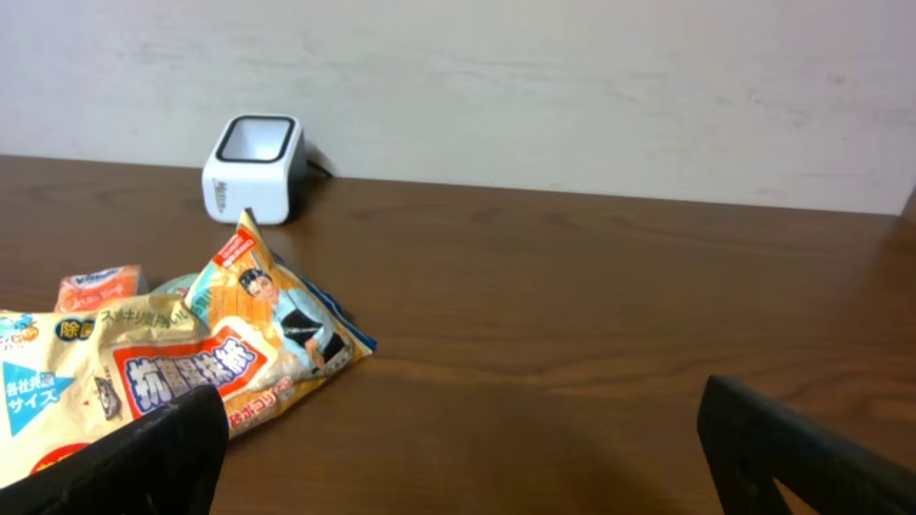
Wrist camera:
Align with the snack bag seen at (x=116, y=283): left or right?
Options: right | left
left

Align with the small white box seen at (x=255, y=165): left or right?
Options: left | right
left

How far in front of the tool tip does the small white box sit along the tool axis, ignoring sideways offset?
Options: 389 millimeters | 729 millimeters
389 millimeters

